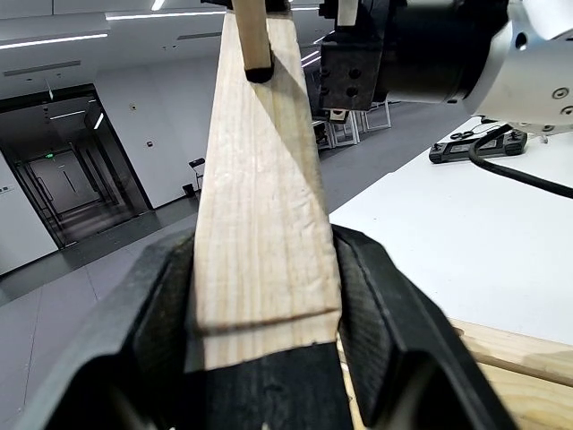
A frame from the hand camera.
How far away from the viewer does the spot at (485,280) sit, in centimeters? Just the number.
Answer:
33.0
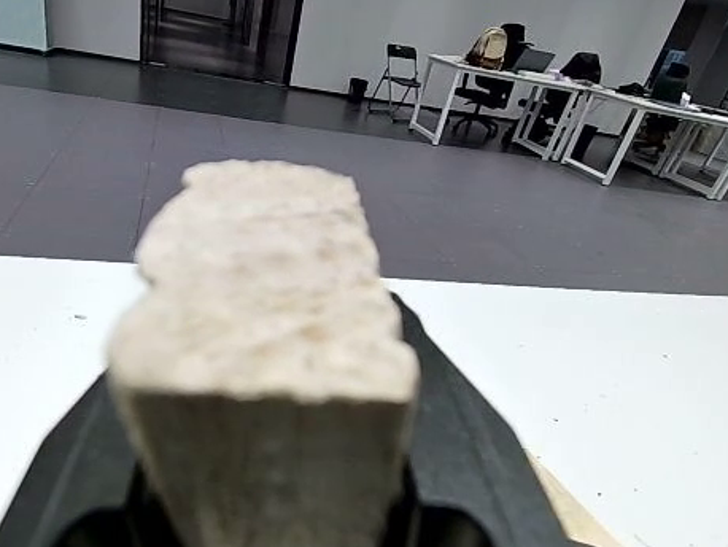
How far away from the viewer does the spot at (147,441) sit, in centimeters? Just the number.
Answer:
4.8
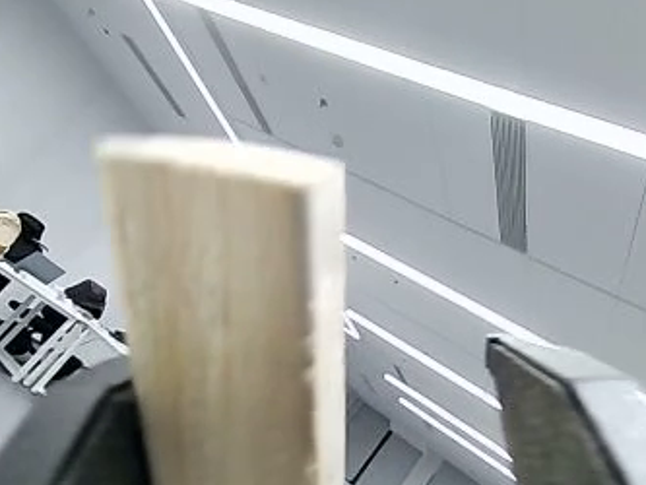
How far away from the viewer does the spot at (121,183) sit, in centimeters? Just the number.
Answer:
7.1
